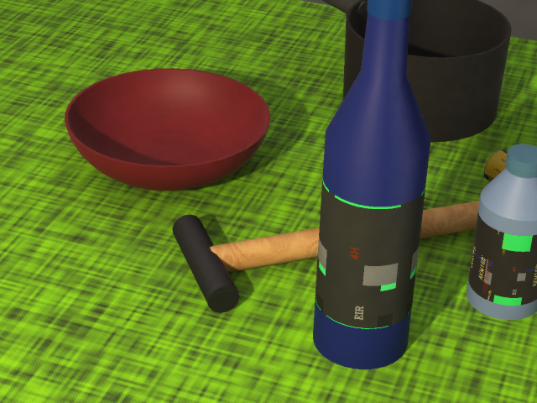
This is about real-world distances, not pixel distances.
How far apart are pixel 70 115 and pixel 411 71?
1.096 ft

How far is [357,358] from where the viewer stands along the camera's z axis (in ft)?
3.18

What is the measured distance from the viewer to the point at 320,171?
4.014 feet

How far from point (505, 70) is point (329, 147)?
581mm

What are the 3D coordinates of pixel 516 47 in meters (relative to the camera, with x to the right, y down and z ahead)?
(0.290, -0.180, 1.473)

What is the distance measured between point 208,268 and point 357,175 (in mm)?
204

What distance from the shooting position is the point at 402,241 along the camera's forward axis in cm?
91.8

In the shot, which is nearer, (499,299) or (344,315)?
(344,315)

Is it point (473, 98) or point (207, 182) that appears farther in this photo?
point (473, 98)

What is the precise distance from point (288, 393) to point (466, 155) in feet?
1.33

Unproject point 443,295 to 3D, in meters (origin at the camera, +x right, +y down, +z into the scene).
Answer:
(0.147, 0.079, 1.060)

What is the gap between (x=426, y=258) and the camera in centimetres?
110.5

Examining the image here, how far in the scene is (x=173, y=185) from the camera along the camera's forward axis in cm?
113.7

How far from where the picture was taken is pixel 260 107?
1225mm

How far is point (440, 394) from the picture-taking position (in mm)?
954

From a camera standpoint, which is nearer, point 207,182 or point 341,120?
point 341,120

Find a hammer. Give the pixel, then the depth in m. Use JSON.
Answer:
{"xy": [279, 249], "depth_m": 1.074}

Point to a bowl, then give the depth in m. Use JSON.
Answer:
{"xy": [167, 127], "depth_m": 1.270}

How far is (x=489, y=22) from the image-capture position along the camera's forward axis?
134.0 cm
